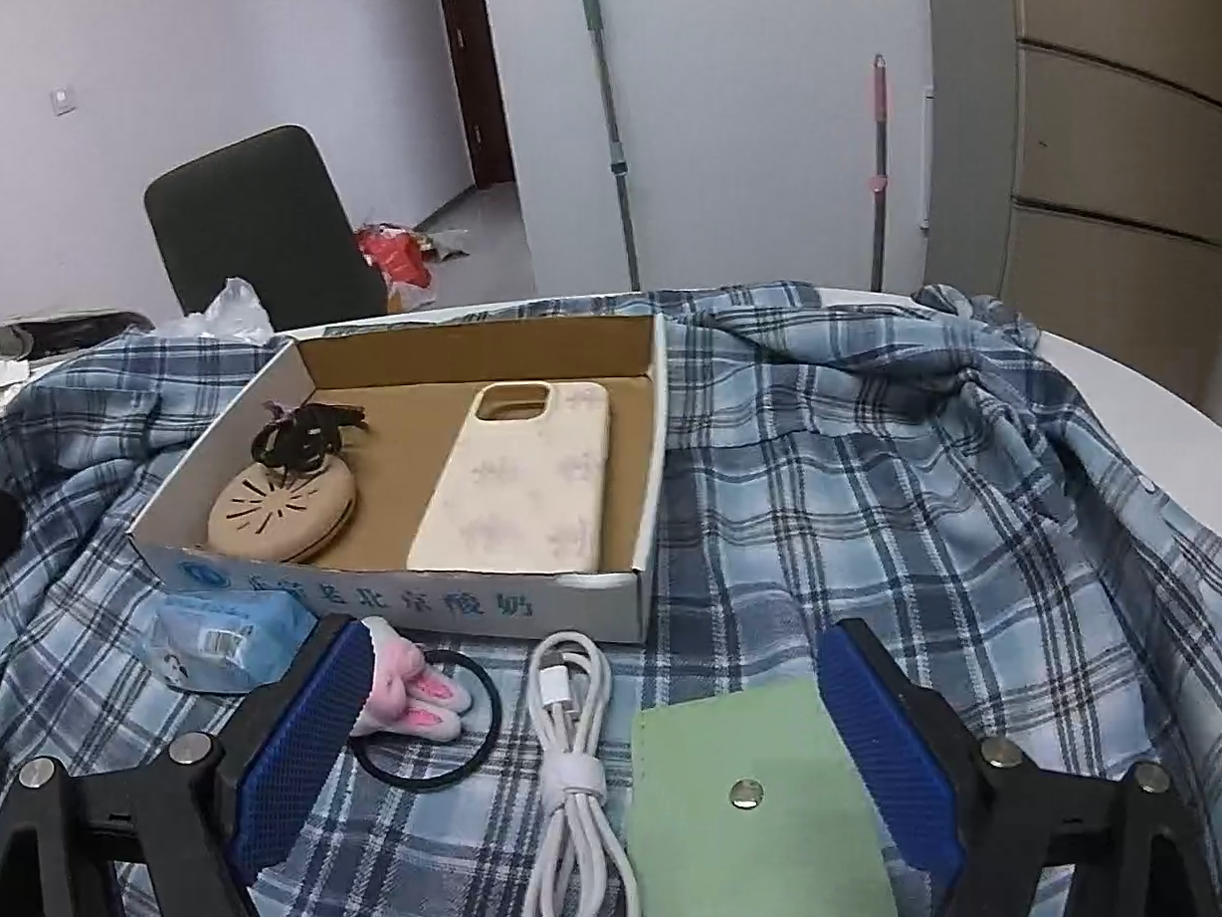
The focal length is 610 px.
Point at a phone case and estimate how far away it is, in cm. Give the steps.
Position in the image: (522, 475)
Edges: (441, 474), (605, 479)
Size in the image = sqrt((605 - 441)**2 + (479 - 474)**2) = 164 px
Actual size ~ 7.3 cm
Depth = focal length * actual size / size in the image = 610 * 7.3 / 164 = 27.2 cm
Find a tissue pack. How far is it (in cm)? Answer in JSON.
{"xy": [226, 636], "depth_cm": 19.4}
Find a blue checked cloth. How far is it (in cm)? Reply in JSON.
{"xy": [840, 488], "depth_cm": 26.2}
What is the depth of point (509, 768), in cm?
17.9
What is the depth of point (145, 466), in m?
0.333
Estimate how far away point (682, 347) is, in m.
0.363
